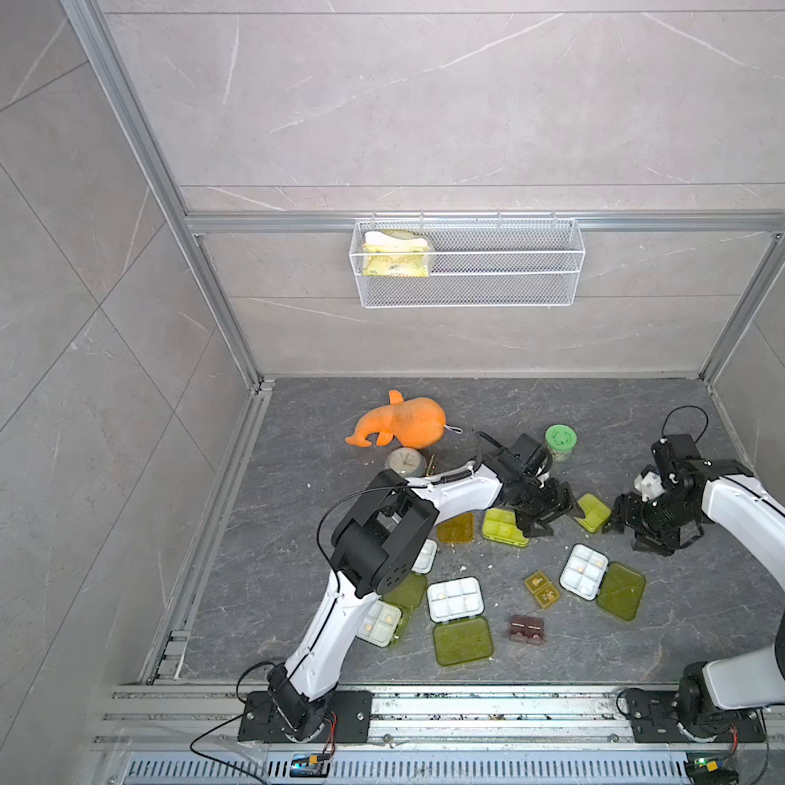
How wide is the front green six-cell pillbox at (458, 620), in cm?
9.3
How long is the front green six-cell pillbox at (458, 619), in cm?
14.0
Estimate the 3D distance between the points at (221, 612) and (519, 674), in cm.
54.0
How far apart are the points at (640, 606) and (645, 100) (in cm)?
87.0
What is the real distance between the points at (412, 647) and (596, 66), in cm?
99.7
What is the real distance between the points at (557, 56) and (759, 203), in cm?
49.4
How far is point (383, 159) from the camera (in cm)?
85.7
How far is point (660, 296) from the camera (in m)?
1.085
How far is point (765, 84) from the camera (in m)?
0.773
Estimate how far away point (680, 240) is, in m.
0.985
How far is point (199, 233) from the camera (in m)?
0.949
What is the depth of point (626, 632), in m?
0.836
